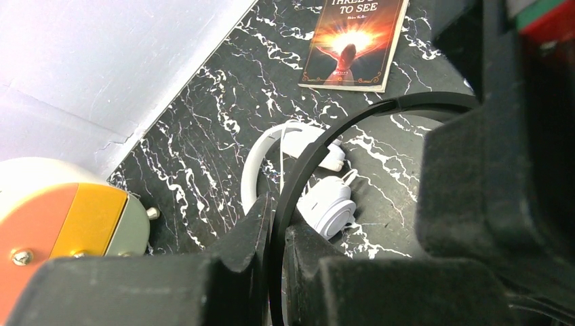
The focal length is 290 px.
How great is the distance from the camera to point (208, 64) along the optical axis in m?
0.63

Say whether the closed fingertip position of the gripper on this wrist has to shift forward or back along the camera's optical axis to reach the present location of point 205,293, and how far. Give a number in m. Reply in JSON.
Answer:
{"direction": "back", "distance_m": 0.116}

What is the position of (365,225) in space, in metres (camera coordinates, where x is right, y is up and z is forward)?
(0.114, -0.082, 0.399)

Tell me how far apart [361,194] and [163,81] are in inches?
19.43

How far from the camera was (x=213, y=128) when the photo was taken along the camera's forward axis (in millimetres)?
577

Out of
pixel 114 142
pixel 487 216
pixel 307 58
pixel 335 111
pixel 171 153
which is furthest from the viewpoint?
pixel 114 142

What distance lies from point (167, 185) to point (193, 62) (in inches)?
10.76

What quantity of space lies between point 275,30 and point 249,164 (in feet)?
0.91

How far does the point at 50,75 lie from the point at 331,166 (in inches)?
20.63

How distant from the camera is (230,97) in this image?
576 millimetres

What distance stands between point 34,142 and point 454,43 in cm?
74.2

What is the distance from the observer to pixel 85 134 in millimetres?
626

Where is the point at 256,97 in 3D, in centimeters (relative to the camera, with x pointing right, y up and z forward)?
(-4.7, 12.7, 54.5)

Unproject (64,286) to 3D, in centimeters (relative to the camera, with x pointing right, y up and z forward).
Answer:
(-2.4, -1.3, 3.1)

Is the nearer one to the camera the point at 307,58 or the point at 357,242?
the point at 357,242

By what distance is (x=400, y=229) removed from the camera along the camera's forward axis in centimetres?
37.8

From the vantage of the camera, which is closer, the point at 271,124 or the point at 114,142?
the point at 271,124

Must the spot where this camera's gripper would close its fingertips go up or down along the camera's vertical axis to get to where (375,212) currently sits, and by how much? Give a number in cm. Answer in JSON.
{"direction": "down", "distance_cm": 4.6}

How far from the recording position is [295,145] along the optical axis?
0.40 meters

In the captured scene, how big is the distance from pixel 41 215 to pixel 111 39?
1.085 feet

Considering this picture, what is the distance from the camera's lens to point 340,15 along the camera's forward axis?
0.49 m

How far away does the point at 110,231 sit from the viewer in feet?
1.59

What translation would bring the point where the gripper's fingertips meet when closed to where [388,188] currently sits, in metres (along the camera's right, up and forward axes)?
(0.147, -0.013, 0.248)

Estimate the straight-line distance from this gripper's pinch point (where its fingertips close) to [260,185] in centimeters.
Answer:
34.6

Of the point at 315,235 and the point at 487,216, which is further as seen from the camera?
the point at 315,235

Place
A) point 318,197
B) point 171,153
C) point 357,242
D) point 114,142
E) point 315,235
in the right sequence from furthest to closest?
point 114,142
point 171,153
point 357,242
point 318,197
point 315,235

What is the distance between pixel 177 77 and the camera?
0.65m
